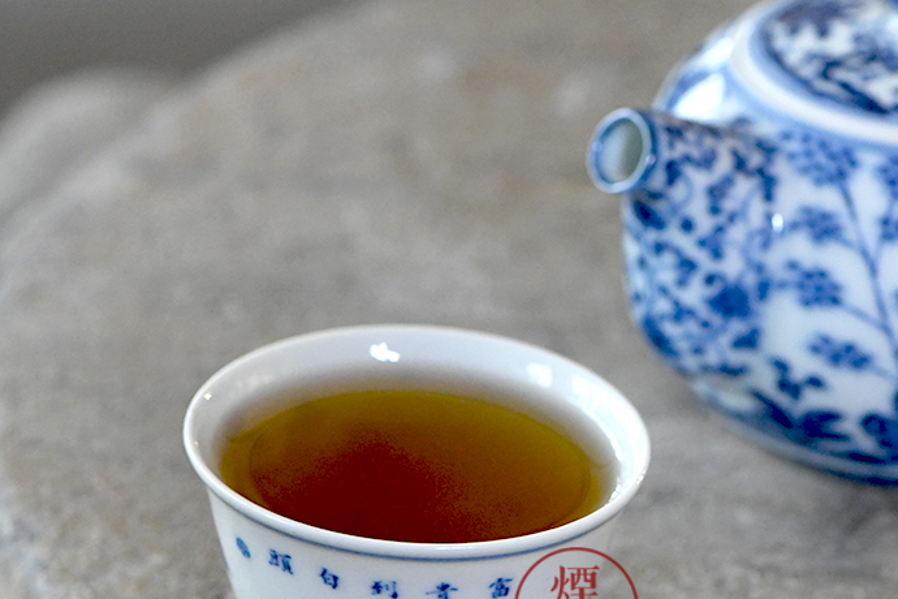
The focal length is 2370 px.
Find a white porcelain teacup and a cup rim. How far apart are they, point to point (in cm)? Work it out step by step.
White porcelain teacup: at (401, 590), depth ≈ 33.2 cm
Cup rim: at (414, 544), depth ≈ 32.5 cm
Difference across the image ≈ 0.7 cm
Depth difference = 33.2 − 32.5 = 0.7 cm
Straight-line distance = √(difference across the image² + depth difference²) = √(0.7² + 0.7²) = 1.0 cm
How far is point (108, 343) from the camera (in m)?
0.457
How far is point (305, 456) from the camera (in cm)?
35.6
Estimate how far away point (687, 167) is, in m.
0.398
